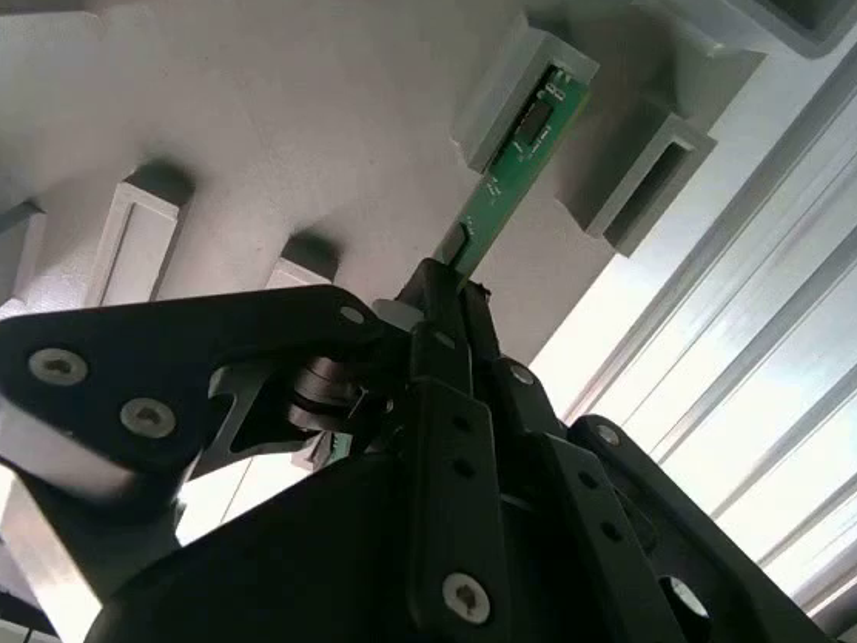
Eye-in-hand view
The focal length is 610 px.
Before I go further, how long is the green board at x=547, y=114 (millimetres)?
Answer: 55 millimetres.
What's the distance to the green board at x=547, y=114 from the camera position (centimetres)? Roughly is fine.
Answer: 15 centimetres.
